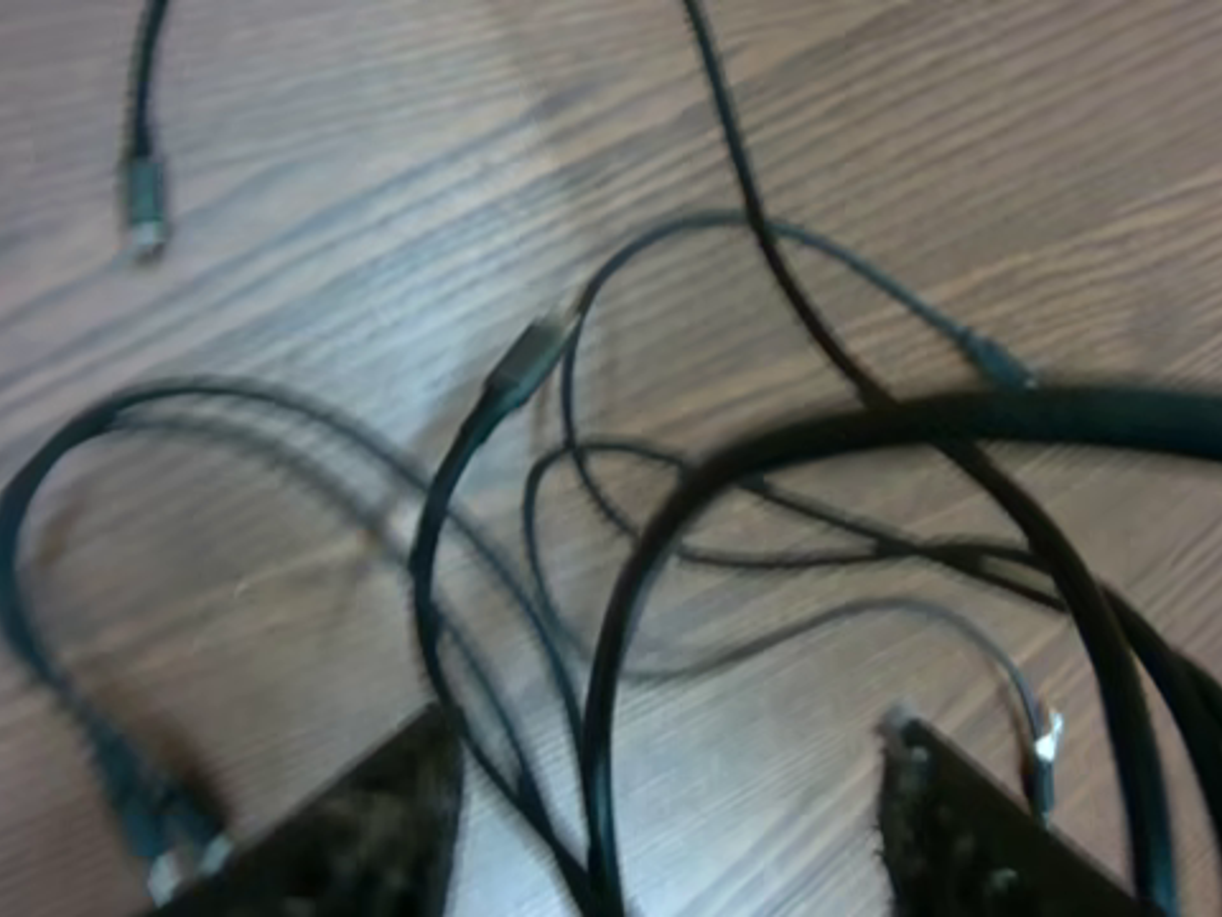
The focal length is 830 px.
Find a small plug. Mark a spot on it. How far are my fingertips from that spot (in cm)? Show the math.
Where the fingertips would meet: pixel (676, 752), depth ≈ 9.5 cm
Small plug: pixel (141, 166), depth ≈ 25.2 cm
Forward = object depth - fingertip depth = 25.2 - 9.5 = 15.7 cm
Right of the fingertips ≈ -16.6 cm
Down from the fingertips ≈ -12.4 cm
Total distance = √(forward² + right² + down²) = √(15.7² + (-16.6)² + (-12.4)²) = 26.0 cm
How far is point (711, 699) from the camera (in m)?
0.313
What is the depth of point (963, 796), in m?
0.072
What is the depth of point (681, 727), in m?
0.308
